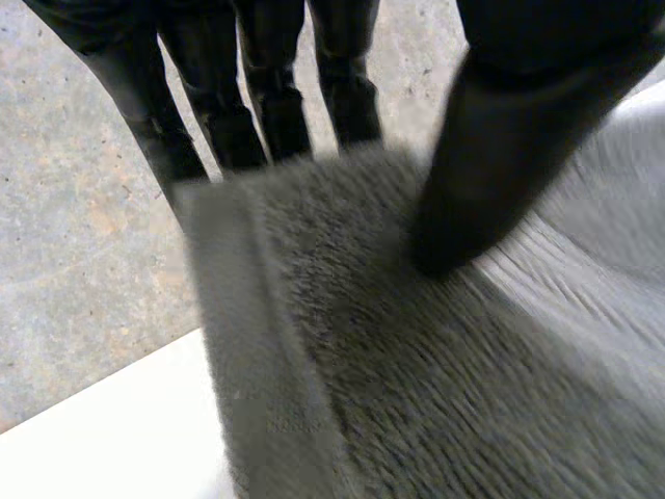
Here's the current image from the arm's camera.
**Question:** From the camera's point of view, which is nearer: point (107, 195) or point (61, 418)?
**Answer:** point (61, 418)

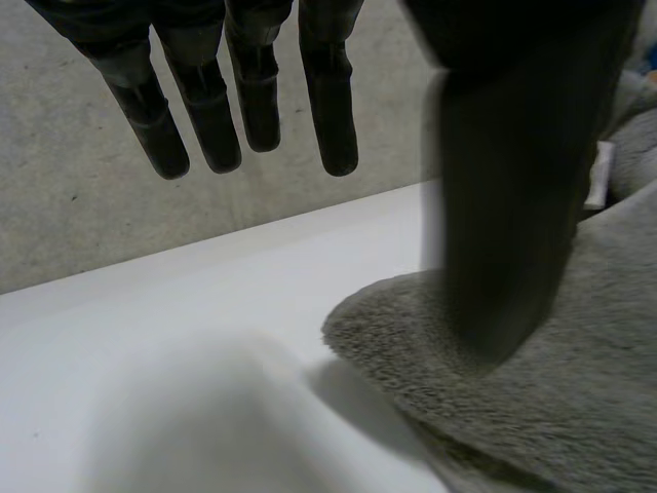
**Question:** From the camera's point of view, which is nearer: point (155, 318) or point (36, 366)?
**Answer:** point (36, 366)

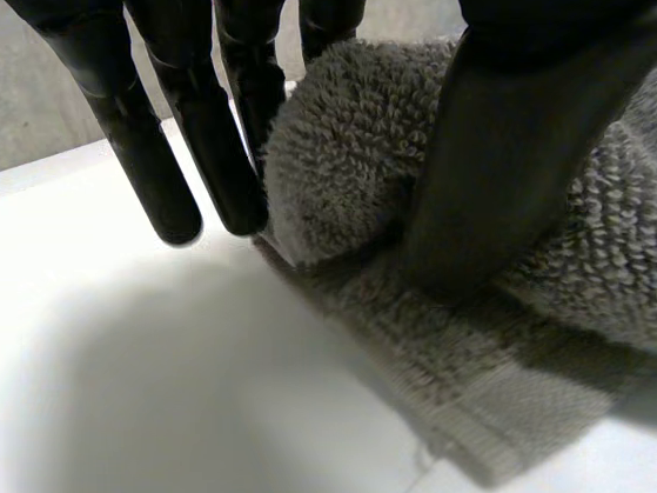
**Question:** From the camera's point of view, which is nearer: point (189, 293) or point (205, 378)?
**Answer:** point (205, 378)

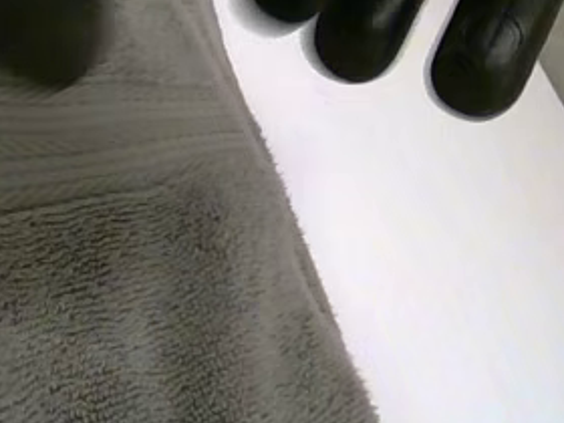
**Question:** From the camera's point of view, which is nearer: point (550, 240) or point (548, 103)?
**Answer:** point (550, 240)

